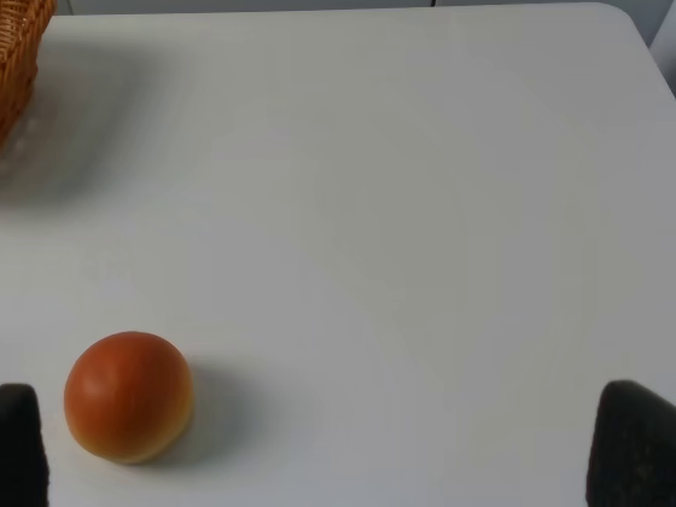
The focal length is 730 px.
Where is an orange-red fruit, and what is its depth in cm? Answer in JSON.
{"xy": [129, 386], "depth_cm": 35.3}
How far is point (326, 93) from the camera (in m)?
0.585
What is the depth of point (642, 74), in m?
0.595
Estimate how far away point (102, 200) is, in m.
0.512
